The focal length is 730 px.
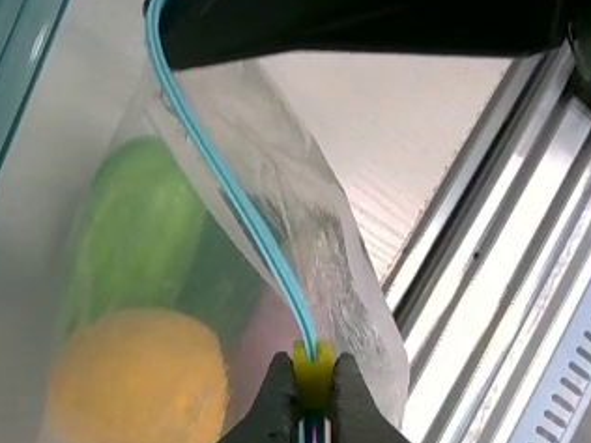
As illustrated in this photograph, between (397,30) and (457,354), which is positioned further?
(457,354)

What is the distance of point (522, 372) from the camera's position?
1.393ft

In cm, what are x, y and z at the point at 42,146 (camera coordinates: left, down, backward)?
(12.0, -3.5, -35.5)

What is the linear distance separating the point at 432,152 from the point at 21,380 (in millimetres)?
250

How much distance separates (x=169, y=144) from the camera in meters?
0.365

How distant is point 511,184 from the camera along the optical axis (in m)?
0.437

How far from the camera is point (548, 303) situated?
17.16 inches

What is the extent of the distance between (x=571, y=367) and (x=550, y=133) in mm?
145

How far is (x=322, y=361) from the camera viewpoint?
139mm

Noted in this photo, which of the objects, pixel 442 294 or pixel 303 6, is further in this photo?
pixel 442 294

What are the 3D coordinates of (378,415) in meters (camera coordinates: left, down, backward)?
(-0.013, 0.029, -0.108)

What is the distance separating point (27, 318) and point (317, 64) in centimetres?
19.9

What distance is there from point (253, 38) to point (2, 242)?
8.98 inches

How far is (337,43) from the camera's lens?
0.159m

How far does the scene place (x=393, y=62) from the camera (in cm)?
42.0

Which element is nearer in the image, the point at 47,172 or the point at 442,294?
the point at 47,172

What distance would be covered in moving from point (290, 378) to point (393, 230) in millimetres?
286

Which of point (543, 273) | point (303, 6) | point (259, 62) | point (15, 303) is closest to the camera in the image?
point (303, 6)

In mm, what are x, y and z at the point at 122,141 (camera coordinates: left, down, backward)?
(84, -39, -366)

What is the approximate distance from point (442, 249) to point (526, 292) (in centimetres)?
6.2

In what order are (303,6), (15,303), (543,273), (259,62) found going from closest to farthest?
(303,6), (15,303), (259,62), (543,273)

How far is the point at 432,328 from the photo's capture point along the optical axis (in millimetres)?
409

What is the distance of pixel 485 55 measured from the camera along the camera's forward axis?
0.505 ft
